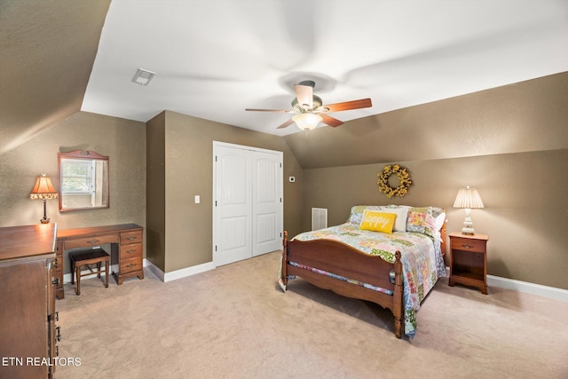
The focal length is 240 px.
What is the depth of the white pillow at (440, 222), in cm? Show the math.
Edge pixels: (444, 212), (436, 230)
Actual span ≈ 29.3 cm
Span in pixels = √((444 − 436)² + (230 − 212)²) = 20 px
Depth = focal length × actual span ÷ span in pixels = 240 × 29.3 ÷ 20 = 351.6 cm
